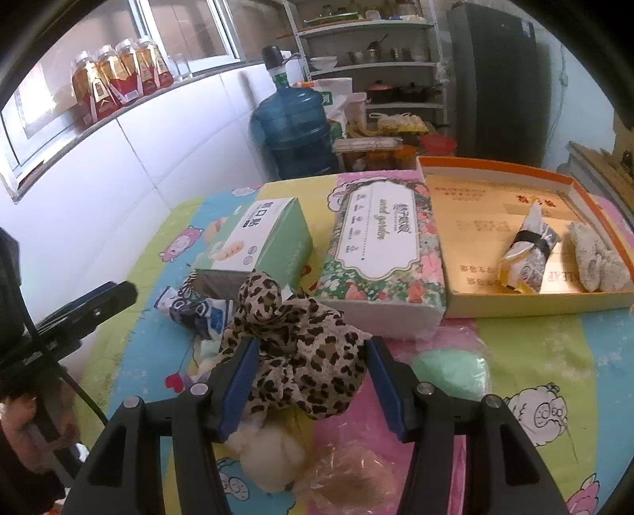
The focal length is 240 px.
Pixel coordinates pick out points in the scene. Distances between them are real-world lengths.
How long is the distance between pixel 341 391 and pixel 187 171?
606 mm

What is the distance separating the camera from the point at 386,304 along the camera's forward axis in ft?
0.448

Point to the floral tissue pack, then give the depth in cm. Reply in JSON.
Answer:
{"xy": [380, 254], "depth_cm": 15.5}

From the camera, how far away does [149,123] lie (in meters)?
0.362

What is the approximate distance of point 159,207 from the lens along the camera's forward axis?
435mm

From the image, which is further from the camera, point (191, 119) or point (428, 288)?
point (191, 119)

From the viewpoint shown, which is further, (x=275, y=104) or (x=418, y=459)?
(x=275, y=104)

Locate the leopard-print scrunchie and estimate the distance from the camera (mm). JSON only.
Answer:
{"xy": [301, 353], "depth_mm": 108}

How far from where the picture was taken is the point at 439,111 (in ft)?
4.563

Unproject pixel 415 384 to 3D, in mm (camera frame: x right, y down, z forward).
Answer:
(37, 39, 77)

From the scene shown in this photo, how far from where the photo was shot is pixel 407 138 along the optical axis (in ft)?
3.362

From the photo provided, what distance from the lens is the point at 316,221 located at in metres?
0.290

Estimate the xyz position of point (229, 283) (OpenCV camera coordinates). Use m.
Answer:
(-0.066, 0.005, 0.182)

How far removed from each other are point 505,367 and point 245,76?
109.6cm

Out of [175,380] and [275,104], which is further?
[275,104]

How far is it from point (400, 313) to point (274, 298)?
0.075 m

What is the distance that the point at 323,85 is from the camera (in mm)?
926

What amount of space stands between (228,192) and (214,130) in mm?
348

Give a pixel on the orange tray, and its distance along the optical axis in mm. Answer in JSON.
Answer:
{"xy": [495, 166], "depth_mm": 248}

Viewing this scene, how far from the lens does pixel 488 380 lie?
0.103m
